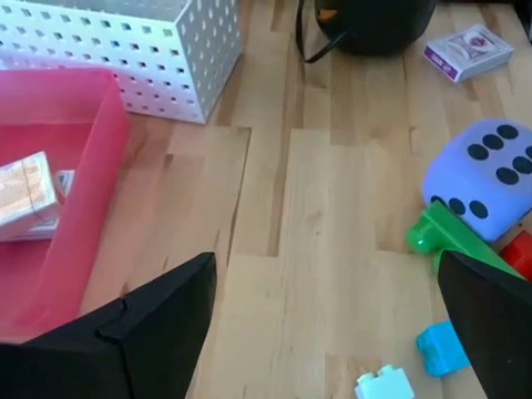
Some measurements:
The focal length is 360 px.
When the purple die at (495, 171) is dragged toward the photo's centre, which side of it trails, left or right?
Right

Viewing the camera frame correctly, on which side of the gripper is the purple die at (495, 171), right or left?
Right

